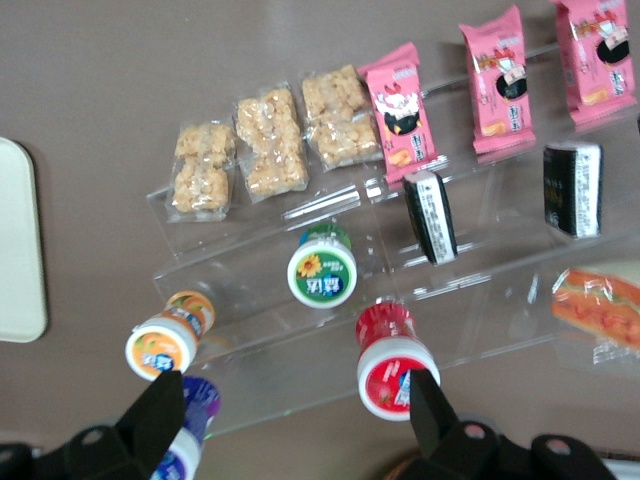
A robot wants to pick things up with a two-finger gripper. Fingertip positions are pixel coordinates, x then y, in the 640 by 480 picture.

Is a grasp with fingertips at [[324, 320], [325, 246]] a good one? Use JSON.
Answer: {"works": false, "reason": "finger_hits_object"}

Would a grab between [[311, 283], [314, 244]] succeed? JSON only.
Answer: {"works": false, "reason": "too_narrow"}

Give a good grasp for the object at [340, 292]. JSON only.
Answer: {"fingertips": [[280, 259], [366, 270]]}

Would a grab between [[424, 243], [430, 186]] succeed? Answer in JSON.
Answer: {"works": false, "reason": "too_narrow"}

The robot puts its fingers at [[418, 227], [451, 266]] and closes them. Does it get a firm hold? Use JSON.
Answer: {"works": false, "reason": "finger_hits_object"}

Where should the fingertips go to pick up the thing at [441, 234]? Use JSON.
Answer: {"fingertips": [[399, 223], [455, 206]]}

